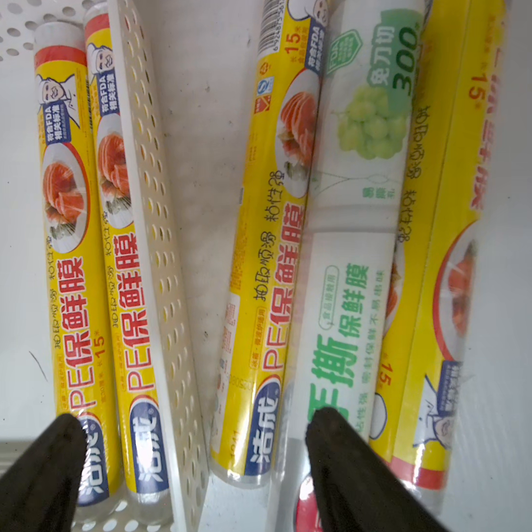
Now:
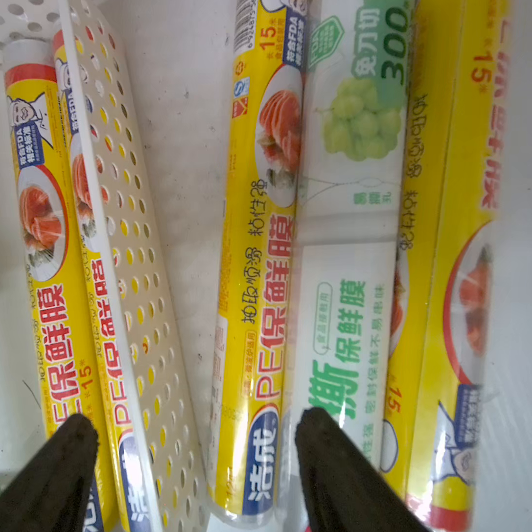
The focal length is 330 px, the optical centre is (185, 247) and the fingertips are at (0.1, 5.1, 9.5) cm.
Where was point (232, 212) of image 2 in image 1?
[250, 199]
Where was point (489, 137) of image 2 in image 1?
[480, 147]
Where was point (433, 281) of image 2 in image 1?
[426, 269]
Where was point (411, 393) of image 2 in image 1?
[401, 367]
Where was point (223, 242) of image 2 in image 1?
[239, 227]
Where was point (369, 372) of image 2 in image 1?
[367, 347]
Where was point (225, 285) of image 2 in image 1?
[240, 265]
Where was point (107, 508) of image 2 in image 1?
[113, 470]
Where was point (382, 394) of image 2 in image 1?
[376, 368]
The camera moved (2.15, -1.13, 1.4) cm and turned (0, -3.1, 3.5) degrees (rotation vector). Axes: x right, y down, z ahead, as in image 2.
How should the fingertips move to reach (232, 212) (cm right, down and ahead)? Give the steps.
In image 1: (250, 199)
Lens distortion: small
Corrected for the turn = (250, 199) rotated by (0, 3.1, -3.5) degrees = (266, 194)
Parallax in x = 266 - 232 = 34 px
Pixels from centre = 266 - 185 = 81 px
Depth = (focal length · move right - pixels from centre · move ahead) / parallax = (330 · 2.15 - 81 · 1.4) / 34 = (709.5 - 113.4) / 34 = 596.1 / 34 = 17.5 cm
Right of the camera ≈ 2.5 cm
Down from the camera ≈ -1.7 cm
From the fingertips = (right, down, depth) - fingertips = (2.5, -1.7, 17.5) - (0.1, 5.1, 9.5) = (2.4, -6.8, 8.0) cm
Is that point where the fingertips would close? no
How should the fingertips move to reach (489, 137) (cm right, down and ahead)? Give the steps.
In image 1: (480, 147)
Lens distortion: small
Corrected for the turn = (480, 147) rotated by (0, 3.1, -3.5) degrees = (507, 123)
Parallax in x = 507 - 489 = 18 px
Pixels from centre = 507 - 185 = 322 px
Depth = (focal length · move right - pixels from centre · move ahead) / parallax = (330 · 2.15 - 322 · 1.4) / 18 = (709.5 - 450.8) / 18 = 258.7 / 18 = 14.4 cm
Right of the camera ≈ 13.3 cm
Down from the camera ≈ -4.5 cm
From the fingertips = (right, down, depth) - fingertips = (13.3, -4.5, 14.4) - (0.1, 5.1, 9.5) = (13.2, -9.6, 4.9) cm
Is that point where the fingertips would close? no
